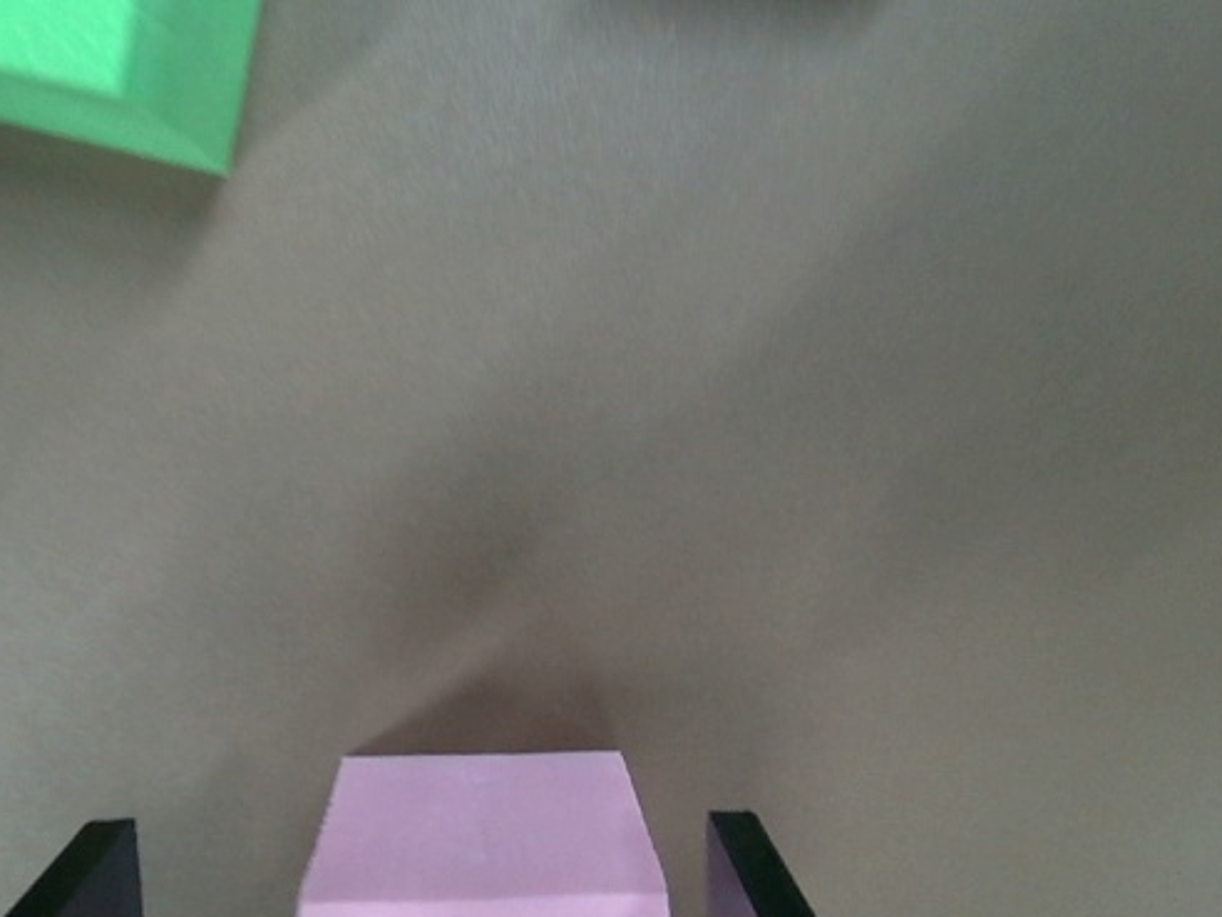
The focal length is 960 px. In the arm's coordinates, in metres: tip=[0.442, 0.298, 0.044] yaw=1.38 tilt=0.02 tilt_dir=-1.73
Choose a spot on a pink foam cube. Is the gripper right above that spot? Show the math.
Pink foam cube: pixel (480, 915)
Where the gripper would land: (442, 724)
Gap right in the image ≈ 0.009 m
Gap up in the image ≈ -0.011 m
Image right, in the arm's axes = (cos(yaw), sin(yaw)) = (cos(1.38), sin(1.38)) = (0.190, 0.982)
Image up, in the arm's axes = (-sin(yaw), cos(yaw)) = (-0.982, 0.190)
Move = gap right * image right + gap up * image up = 0.009 * (0.190, 0.982) + (-0.011) * (-0.982, 0.190) = (0.013, 0.007) m
New position = tip + move = (0.442, 0.298) + (0.013, 0.007) = (0.455, 0.305) m
Length of the move = sqrt(0.013^2 + 0.007^2) = 0.015 m
Lined up (within 0.02 m)? 0.015 < 0.02, so yes
